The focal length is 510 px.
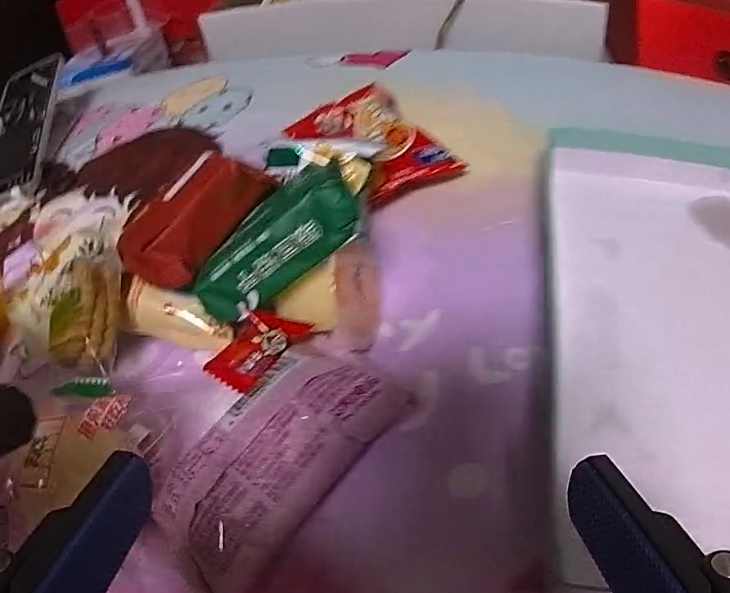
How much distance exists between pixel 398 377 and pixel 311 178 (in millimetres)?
87

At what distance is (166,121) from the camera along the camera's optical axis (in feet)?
1.23

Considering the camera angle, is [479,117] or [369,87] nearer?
[369,87]

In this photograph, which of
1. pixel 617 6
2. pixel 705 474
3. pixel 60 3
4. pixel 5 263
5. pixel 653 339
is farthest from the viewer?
pixel 60 3

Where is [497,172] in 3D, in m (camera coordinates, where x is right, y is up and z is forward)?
(0.076, 0.071, 0.278)

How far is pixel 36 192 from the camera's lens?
13.66 inches

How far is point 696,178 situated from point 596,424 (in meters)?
0.17

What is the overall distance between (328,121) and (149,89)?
0.27 metres

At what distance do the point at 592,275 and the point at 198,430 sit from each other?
0.19m

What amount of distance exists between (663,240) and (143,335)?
268mm

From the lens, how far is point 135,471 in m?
0.09

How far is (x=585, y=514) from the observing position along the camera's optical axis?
0.310ft

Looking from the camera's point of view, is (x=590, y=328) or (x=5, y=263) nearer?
(x=590, y=328)

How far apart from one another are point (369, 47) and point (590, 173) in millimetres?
277

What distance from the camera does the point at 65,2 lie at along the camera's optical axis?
55.1cm

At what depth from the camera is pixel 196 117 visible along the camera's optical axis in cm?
36.7

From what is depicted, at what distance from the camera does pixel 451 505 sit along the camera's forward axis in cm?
16.5

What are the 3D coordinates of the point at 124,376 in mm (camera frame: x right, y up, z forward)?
(-115, -38, 220)

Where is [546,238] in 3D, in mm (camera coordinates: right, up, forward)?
(91, 29, 241)

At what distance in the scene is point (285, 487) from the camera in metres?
0.15

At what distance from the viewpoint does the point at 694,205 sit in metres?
0.24

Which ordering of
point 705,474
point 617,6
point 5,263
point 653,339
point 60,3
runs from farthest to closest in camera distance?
point 60,3
point 617,6
point 5,263
point 653,339
point 705,474

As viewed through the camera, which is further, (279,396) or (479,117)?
(479,117)
